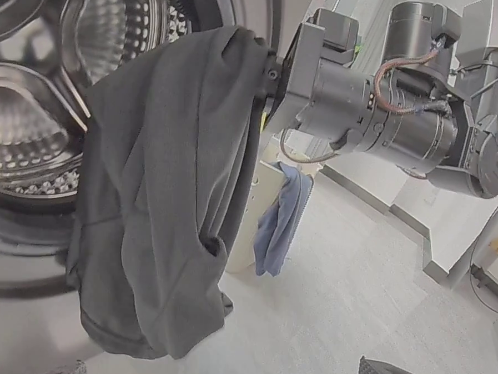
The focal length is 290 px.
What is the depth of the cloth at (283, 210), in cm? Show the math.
Real size ~ 29.0 cm
Edges: (262, 274), (297, 169)
Apparent size = sqrt((297 - 262)**2 + (274 - 169)**2) = 111 px
Depth = focal length * real size / apparent size = 290 * 29.0 / 111 = 75.8 cm
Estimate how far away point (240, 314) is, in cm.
74.2
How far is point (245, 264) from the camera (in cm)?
85.4
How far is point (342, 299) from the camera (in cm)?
98.4
